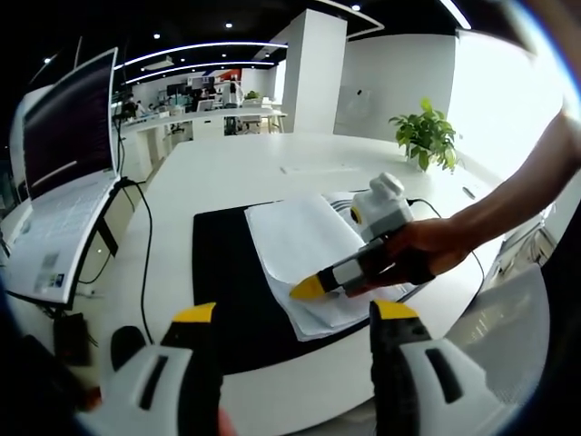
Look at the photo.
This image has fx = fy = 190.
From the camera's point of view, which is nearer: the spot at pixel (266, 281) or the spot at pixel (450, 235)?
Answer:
The spot at pixel (450, 235).
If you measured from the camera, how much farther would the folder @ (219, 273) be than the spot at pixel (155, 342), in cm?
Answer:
11.0 cm.
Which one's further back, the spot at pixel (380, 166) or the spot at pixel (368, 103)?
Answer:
The spot at pixel (368, 103).
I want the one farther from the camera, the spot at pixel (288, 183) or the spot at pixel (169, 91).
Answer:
The spot at pixel (169, 91).
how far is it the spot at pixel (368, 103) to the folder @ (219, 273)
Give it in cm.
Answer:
349.4 cm.
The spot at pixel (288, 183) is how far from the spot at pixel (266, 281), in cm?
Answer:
32.6 cm.
